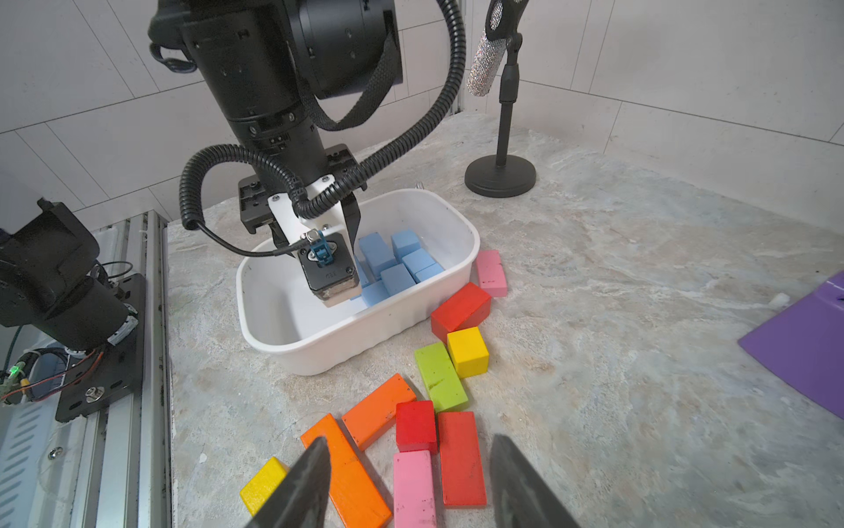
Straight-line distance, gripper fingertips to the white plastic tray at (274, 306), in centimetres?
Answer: 29.7
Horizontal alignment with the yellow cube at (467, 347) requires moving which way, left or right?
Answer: right
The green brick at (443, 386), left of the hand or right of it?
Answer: right
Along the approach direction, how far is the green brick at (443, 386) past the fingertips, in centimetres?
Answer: 13.2
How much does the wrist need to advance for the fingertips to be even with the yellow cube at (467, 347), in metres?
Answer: 0.151
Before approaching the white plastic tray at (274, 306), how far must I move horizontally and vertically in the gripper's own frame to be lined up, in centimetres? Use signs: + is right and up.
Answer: [-16.0, -9.3]
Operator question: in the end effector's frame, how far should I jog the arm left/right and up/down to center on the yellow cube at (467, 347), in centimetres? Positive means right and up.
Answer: [5.0, -8.2]
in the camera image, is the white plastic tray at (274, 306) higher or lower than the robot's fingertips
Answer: higher
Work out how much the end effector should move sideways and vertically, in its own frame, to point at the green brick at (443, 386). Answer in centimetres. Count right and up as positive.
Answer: [2.9, -10.7]
